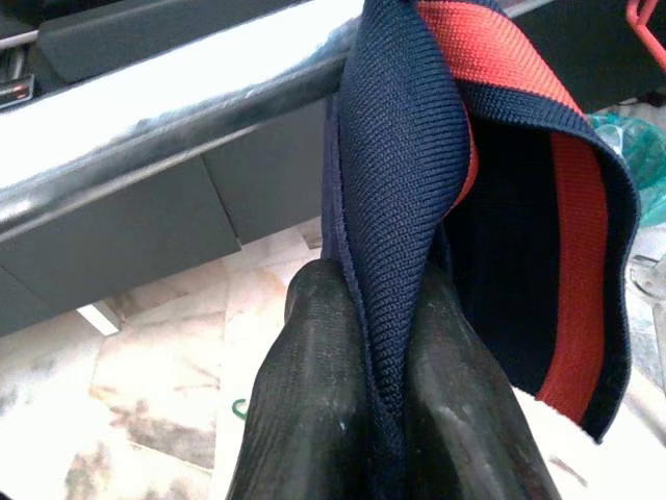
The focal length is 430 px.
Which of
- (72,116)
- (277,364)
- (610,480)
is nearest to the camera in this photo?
(277,364)

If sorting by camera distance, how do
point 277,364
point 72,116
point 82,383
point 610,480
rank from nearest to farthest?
point 277,364
point 72,116
point 610,480
point 82,383

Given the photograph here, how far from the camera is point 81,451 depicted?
81.6 cm

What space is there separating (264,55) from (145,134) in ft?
0.101

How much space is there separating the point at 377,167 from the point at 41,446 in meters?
1.048

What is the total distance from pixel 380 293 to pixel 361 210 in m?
0.014

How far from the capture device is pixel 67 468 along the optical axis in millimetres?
801

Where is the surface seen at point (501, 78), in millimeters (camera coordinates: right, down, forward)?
(26, -28, 68)

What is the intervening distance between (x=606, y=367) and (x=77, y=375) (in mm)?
1065

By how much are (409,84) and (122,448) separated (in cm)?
95.4

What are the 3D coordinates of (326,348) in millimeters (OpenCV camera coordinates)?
(-2, 14, 59)

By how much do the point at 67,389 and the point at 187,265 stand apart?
407 millimetres

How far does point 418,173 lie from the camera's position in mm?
67

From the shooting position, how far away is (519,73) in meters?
0.069

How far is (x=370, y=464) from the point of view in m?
0.062

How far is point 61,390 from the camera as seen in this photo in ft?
2.927

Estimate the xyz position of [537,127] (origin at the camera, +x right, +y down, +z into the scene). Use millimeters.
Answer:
(31, -19, 66)

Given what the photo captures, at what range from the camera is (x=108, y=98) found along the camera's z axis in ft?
0.292

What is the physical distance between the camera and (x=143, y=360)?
918 mm

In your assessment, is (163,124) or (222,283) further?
(222,283)

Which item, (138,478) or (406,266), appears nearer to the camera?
(406,266)

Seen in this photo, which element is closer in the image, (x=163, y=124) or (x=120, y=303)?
(x=163, y=124)

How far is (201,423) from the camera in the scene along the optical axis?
2.720 ft
